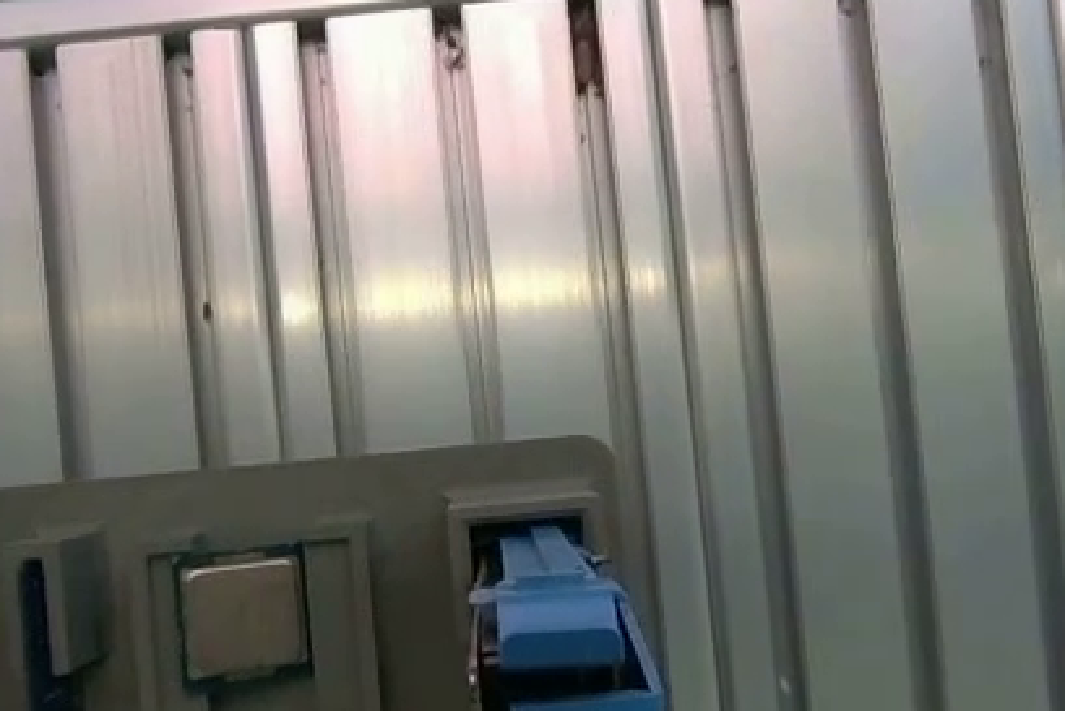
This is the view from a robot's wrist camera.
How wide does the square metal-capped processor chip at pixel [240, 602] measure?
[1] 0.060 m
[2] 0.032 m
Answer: 2
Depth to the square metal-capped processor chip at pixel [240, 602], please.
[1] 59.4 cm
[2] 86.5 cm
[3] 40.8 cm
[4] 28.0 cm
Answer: 4
